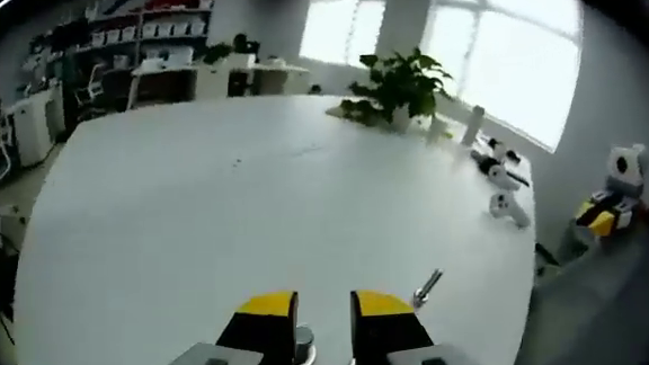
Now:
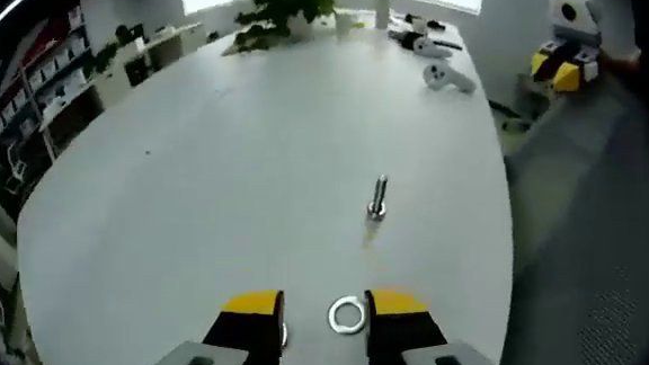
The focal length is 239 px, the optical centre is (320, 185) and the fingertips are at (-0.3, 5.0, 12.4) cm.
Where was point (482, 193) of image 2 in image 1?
[505, 313]
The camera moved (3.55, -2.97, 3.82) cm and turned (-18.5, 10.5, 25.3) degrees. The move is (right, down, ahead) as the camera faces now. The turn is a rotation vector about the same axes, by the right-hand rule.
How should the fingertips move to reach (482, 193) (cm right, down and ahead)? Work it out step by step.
In image 1: (505, 313)
Lens distortion: too large to triangulate
Depth by eye ≈ 26.1 cm
Right of the camera ≈ 21.4 cm
Down from the camera ≈ 1.0 cm
Offset = (right, down, depth) − fingertips = (21.4, 1.0, 26.1) − (-0.3, 5.0, 12.4) = (21.7, -4.0, 13.7) cm
Between the fingers? no
